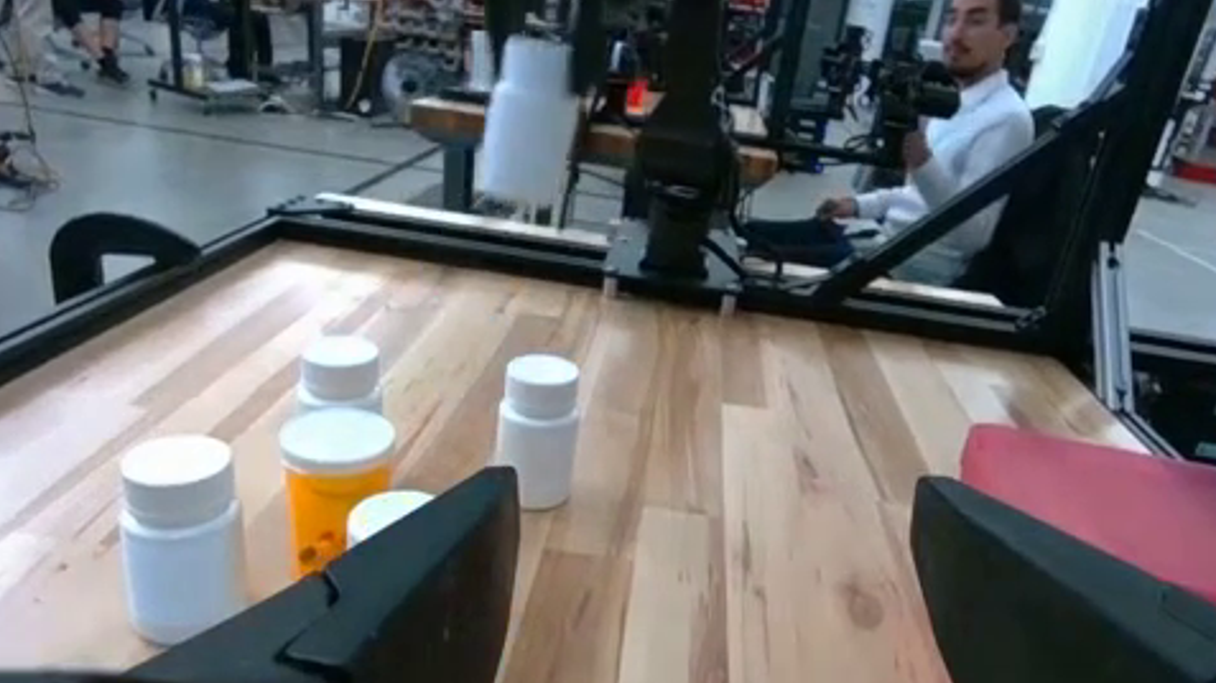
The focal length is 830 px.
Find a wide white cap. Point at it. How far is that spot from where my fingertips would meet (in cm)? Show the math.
Where the fingertips would meet: at (729, 518), depth ≈ 11.0 cm
Wide white cap: at (337, 442), depth ≈ 33.1 cm
Ahead = object depth - fingertip depth = 33.1 - 11.0 = 22.1 cm
Right of the fingertips ≈ -13.7 cm
Down from the fingertips ≈ 0.8 cm
Straight-line distance = √(ahead² + right² + down²) = √(22.1² + (-13.7)² + 0.8²) = 26.0 cm
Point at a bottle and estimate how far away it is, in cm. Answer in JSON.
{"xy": [179, 508], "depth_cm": 28.7}
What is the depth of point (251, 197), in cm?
332.5
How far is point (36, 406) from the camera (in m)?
0.444
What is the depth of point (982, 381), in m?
0.679
